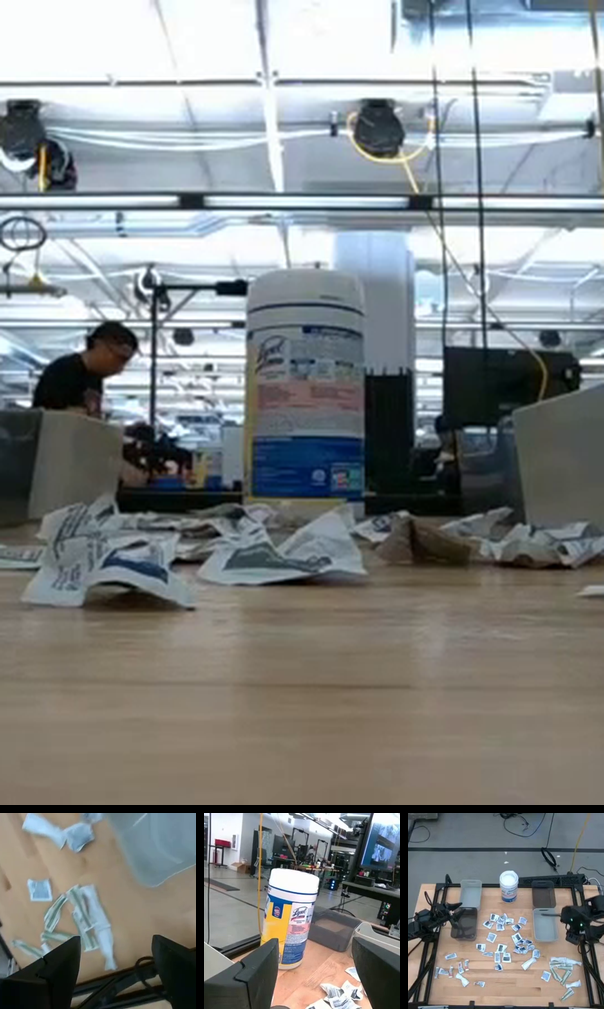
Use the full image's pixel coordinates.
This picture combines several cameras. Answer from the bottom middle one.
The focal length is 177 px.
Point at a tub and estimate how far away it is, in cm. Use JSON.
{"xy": [291, 916], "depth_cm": 35.2}
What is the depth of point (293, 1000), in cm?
31.6
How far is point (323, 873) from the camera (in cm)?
479.1
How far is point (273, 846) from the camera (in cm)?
474.3
